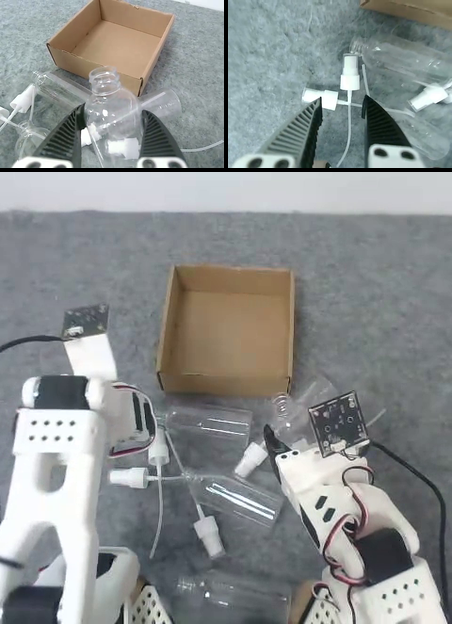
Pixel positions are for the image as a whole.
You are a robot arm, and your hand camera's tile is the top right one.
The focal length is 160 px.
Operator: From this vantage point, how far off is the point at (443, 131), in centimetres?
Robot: 21.2 centimetres.
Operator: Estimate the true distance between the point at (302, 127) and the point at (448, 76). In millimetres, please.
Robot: 182 millimetres.
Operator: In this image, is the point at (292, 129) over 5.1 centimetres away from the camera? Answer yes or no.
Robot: Yes.
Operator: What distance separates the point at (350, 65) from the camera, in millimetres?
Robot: 176 millimetres.
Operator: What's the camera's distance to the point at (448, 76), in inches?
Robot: 7.4 inches.
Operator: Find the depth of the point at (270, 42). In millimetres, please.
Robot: 187 millimetres.
